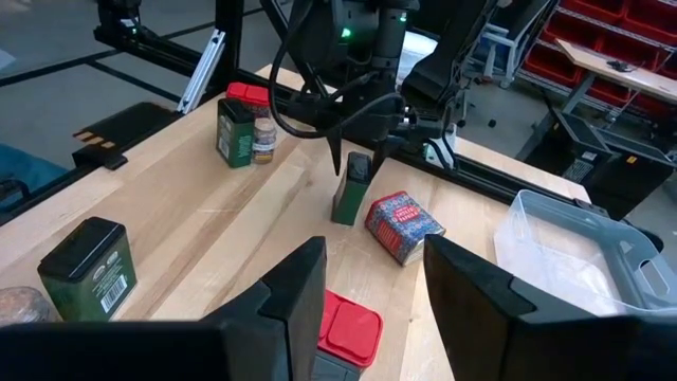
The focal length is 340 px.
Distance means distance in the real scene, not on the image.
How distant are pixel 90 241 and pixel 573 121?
8.519 feet

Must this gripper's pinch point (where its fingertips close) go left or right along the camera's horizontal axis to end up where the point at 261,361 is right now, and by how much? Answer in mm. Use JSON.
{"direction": "left", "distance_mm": 22}

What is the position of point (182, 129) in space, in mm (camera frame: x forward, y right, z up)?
(527, -243, 94)

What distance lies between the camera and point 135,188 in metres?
0.416

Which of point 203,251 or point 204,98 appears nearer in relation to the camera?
point 203,251

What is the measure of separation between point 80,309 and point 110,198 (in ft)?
0.572

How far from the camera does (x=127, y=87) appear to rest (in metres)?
2.103

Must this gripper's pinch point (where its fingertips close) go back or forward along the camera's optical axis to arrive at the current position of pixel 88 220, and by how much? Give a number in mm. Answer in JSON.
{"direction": "forward", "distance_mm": 167}

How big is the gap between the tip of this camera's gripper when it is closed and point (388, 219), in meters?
0.325

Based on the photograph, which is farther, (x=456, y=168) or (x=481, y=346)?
(x=456, y=168)

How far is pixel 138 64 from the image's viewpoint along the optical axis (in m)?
2.336

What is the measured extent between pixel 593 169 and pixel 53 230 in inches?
94.14

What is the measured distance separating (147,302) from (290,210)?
0.195 metres

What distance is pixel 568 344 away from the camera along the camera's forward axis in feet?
0.154

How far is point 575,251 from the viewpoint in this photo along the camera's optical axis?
55.0 centimetres

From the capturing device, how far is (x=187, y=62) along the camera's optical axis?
0.664 metres

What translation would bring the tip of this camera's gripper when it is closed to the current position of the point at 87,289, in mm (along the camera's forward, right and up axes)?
(147, -201, -56)

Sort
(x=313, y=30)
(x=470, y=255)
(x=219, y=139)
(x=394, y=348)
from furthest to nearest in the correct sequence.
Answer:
1. (x=219, y=139)
2. (x=394, y=348)
3. (x=313, y=30)
4. (x=470, y=255)

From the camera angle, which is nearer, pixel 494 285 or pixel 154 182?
pixel 494 285

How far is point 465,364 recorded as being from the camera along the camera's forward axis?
77 millimetres

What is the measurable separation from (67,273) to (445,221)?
452 millimetres

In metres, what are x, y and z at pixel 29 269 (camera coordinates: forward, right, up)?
(0.314, -0.287, -0.072)

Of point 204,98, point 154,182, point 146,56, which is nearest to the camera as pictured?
point 154,182

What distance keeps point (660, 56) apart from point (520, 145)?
1.748m

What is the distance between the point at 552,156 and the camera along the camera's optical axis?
2.086 meters

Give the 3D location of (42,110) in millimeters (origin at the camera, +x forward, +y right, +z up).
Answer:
(1747, -1528, 412)

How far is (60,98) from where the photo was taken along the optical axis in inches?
72.79
